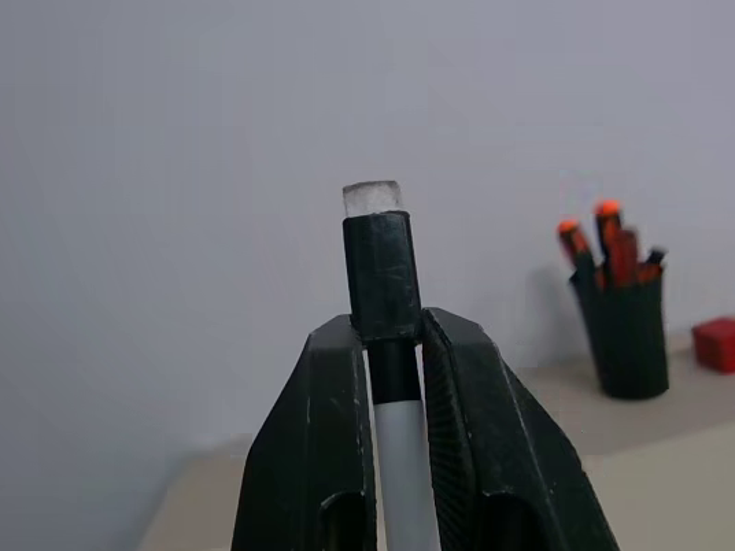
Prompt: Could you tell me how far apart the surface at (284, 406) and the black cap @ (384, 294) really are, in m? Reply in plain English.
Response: The distance is about 0.03 m.

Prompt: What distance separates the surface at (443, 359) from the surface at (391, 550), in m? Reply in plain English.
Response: 0.04 m

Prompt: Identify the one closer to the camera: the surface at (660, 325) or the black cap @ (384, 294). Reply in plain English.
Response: The black cap @ (384, 294), by the look of it.

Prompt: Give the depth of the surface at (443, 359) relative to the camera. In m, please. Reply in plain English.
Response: Its depth is about 0.08 m.

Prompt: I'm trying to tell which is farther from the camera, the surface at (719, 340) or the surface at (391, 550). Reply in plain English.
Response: The surface at (719, 340) is more distant.

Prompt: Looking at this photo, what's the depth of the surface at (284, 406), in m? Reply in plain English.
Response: Somewhere near 0.07 m.

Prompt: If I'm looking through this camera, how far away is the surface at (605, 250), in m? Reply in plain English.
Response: About 0.50 m.

